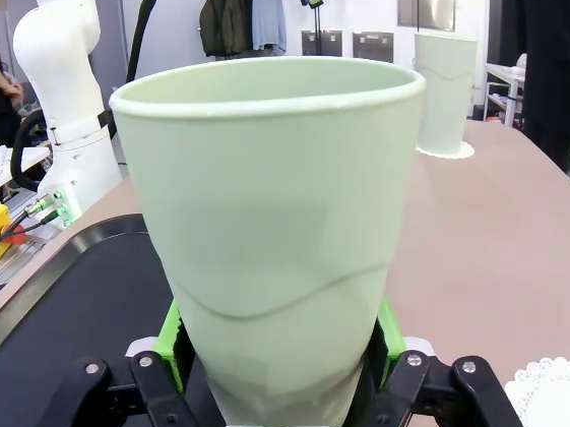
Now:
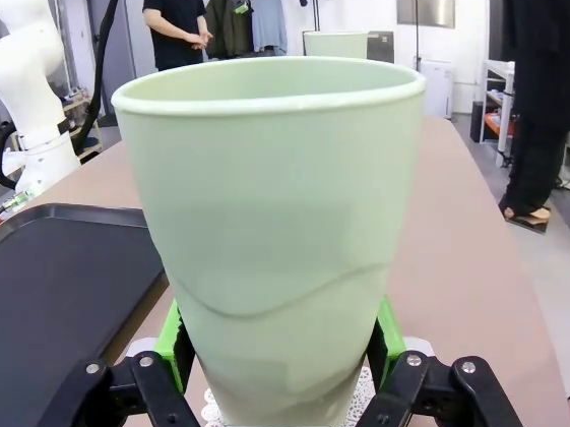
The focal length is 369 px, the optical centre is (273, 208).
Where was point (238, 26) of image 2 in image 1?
[237, 23]
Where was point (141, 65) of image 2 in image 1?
hidden
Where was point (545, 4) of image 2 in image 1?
[560, 14]
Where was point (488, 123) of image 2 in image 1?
hidden
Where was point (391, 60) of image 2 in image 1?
[391, 61]
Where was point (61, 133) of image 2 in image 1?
[101, 126]
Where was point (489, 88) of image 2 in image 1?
[491, 92]
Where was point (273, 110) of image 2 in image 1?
moved
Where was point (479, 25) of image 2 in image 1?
[478, 29]
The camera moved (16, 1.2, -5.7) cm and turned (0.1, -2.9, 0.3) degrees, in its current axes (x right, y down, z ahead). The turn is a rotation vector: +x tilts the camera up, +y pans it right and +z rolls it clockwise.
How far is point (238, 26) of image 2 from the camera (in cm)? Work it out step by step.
Match in image 1: (237, 23)
Lens distortion: too large to triangulate
Depth ≈ 354.7 cm
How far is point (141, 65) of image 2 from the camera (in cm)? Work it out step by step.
Match in image 1: hidden, so can't triangulate
Depth ≈ 405.4 cm
